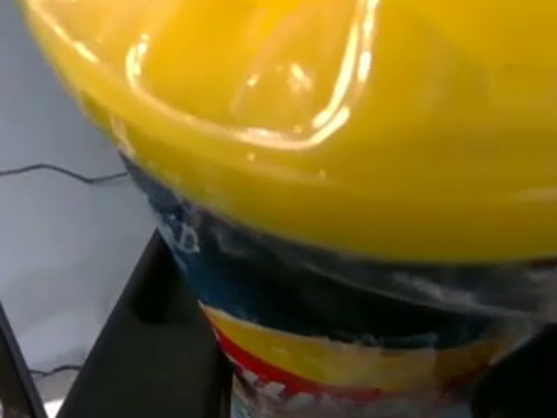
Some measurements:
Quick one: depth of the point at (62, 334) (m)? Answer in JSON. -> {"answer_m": 1.24}
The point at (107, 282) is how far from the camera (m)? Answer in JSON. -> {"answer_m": 1.28}
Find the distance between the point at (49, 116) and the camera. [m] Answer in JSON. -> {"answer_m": 1.45}
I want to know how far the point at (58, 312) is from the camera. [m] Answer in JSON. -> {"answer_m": 1.25}
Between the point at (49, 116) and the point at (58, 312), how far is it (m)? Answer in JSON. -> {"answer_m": 0.48}
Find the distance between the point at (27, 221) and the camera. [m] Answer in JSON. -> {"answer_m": 1.34}
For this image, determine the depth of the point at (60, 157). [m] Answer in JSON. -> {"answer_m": 1.41}
